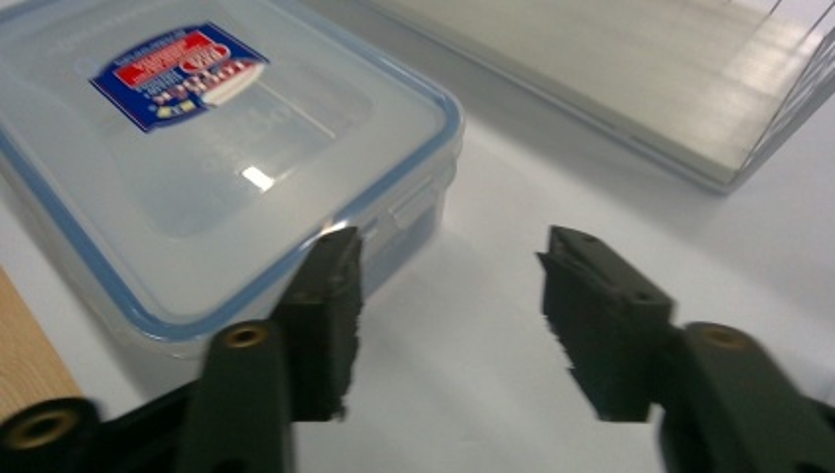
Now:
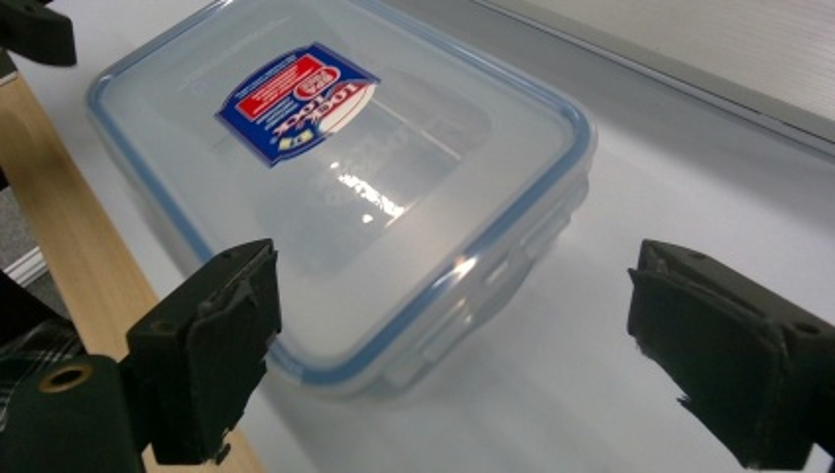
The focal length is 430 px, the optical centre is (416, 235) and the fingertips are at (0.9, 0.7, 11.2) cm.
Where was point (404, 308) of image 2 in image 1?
[269, 267]
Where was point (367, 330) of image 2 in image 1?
[231, 288]
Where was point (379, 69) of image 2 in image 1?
[268, 52]
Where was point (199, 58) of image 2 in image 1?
[78, 23]
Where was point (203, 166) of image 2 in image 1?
[70, 129]
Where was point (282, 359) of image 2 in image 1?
[139, 318]
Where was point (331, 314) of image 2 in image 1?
[196, 274]
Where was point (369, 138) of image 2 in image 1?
[250, 113]
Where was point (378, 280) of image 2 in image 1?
[246, 242]
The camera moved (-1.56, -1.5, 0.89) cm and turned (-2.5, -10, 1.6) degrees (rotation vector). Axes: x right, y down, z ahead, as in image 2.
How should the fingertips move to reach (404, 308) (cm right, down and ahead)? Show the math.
In image 1: (269, 267)
Lens distortion: small
Without the rotation = (269, 267) rotated by (2.5, 10, -1.6) degrees = (350, 250)
Parallax in y = 250 − 308 = -58 px
Pixels from centre = 250 − 235 = 15 px
Depth = (focal length × move down − pixels from centre × move ahead) ÷ parallax = (430 × (-1.5) − 15 × 0.89) ÷ (-58) = (-645 − 13.35) ÷ (-58) = -658.35 ÷ (-58) = 11.4 cm
Right of the camera = (x − centre x) × depth ÷ focal length = (404 − 416) × 11.4 ÷ 430 = -0.3 cm
Down from the camera = (y − centre y) × depth ÷ focal length = (308 − 235) × 11.4 ÷ 430 = 1.9 cm
From the fingertips = (right, down, depth) − fingertips = (-0.3, 1.9, 11.4) − (0.9, 0.7, 11.2) = (-1.2, 1.2, 0.2) cm
If I closed now, would that point be between the fingertips? maybe
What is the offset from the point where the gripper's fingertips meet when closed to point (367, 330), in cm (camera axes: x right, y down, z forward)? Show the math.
In image 1: (231, 288)
Lens distortion: small
Without the rotation = (231, 288) rotated by (2.5, 10, -1.6) degrees = (316, 270)
Parallax in y = 270 − 330 = -60 px
Pixels from centre = 270 − 235 = 35 px
Depth = (focal length × move down − pixels from centre × move ahead) ÷ parallax = (430 × (-1.5) − 35 × 0.89) ÷ (-60) = (-645 − 31.15) ÷ (-60) = -676.15 ÷ (-60) = 11.3 cm
Right of the camera = (x − centre x) × depth ÷ focal length = (367 − 416) × 11.3 ÷ 430 = -1.3 cm
Down from the camera = (y − centre y) × depth ÷ focal length = (330 − 235) × 11.3 ÷ 430 = 2.5 cm
From the fingertips = (right, down, depth) − fingertips = (-1.3, 2.5, 11.3) − (0.9, 0.7, 11.2) = (-2.2, 1.8, 0.1) cm
If I closed now, would that point be between the fingertips? maybe
